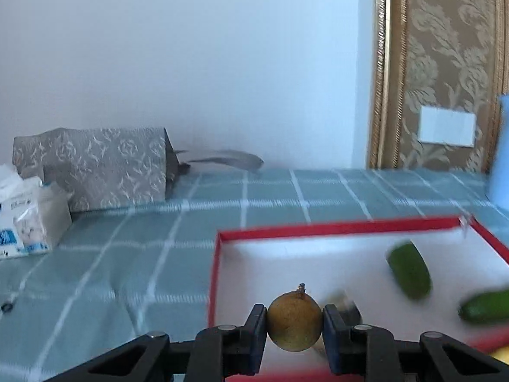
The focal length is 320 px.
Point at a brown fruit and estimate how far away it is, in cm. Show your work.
Position in the image: (293, 316)
Edge pixels: (279, 297), (310, 346)
Span in pixels = √((310 − 279)² + (346 − 297)²) = 58 px
Physical span ≈ 2.5 cm
Distance from the camera = focal length × physical span ÷ span in pixels = 320 × 2.5 ÷ 58 = 13.8 cm
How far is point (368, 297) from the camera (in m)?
0.30
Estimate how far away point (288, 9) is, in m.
0.62
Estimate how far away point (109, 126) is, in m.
0.68
